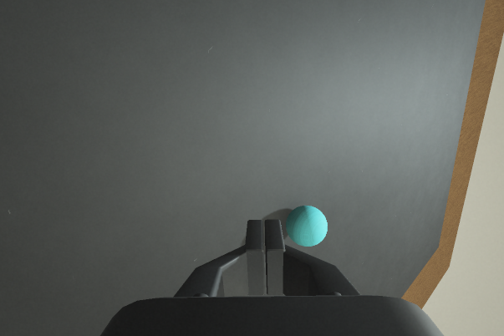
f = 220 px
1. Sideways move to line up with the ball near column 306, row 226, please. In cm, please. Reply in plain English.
The left-right offset of the ball near column 306, row 226 with respect to the end effector is 5.8 centimetres to the right.
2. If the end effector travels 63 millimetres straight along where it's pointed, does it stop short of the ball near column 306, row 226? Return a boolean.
true
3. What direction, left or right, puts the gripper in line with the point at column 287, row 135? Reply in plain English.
Relative to the gripper, the point at column 287, row 135 is on the right.
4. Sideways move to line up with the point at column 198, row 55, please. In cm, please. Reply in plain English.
In the left-right direction, the point at column 198, row 55 is displaced from the claw by 5.9 centimetres to the left.
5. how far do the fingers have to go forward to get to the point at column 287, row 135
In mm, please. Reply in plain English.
Depth-wise, along the approach, the point at column 287, row 135 lies in front of the fingers by 198 millimetres.
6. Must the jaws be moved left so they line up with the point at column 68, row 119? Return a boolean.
true
